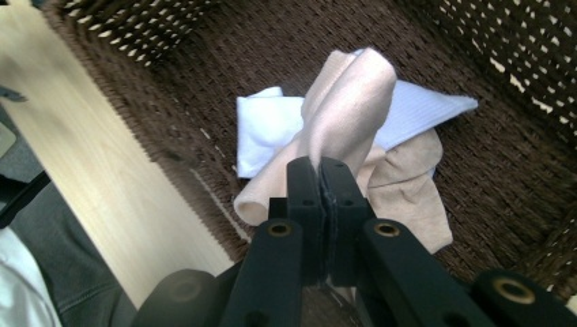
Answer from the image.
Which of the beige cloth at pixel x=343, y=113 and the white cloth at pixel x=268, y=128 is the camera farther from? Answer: The white cloth
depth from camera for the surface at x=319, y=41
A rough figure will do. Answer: About 299 mm
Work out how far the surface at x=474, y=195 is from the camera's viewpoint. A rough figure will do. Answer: About 256 mm
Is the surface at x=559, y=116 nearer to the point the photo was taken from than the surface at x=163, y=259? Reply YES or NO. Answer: YES
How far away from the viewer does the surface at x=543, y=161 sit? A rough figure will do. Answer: About 250 mm
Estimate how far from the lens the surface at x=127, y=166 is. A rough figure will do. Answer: About 319 mm
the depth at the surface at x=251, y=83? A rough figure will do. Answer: About 304 mm
